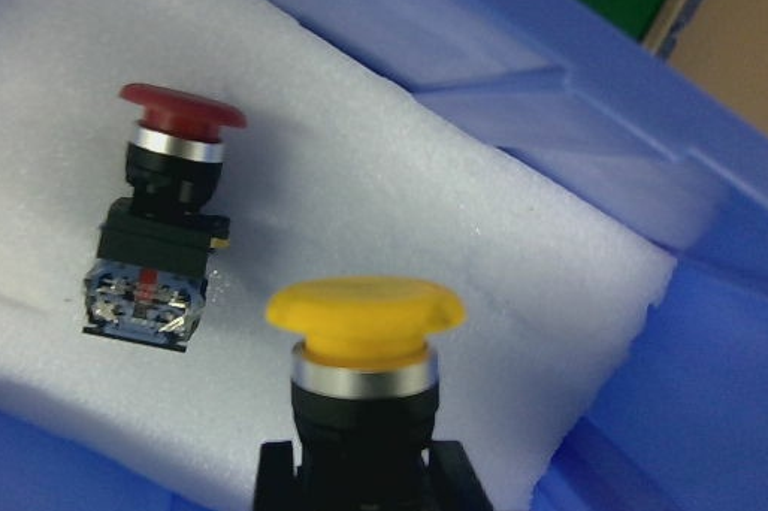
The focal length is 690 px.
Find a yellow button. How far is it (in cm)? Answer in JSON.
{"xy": [359, 323], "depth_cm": 12.3}
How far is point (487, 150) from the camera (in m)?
0.241
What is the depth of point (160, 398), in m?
0.247
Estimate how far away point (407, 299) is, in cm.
12.7
